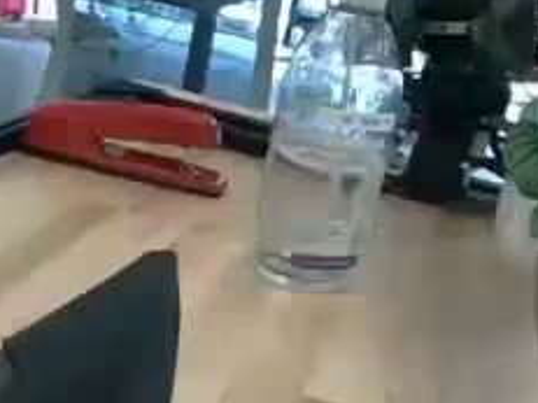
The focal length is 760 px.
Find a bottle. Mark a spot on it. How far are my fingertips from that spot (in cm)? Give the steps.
Where the fingertips would meet: at (368, 294), depth ~ 11.0 cm
Bottle: at (341, 105), depth ~ 45.3 cm
Forward = object depth - fingertip depth = 45.3 - 11.0 = 34.3 cm
Right of the fingertips ~ 1.6 cm
Down from the fingertips ~ -5.3 cm
Straight-line distance = sqrt(forward**2 + right**2 + down**2) = sqrt(34.3**2 + 1.6**2 + (-5.3)**2) = 34.7 cm
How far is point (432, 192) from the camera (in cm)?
69.6
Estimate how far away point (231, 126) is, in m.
0.74
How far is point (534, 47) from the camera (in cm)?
56.7
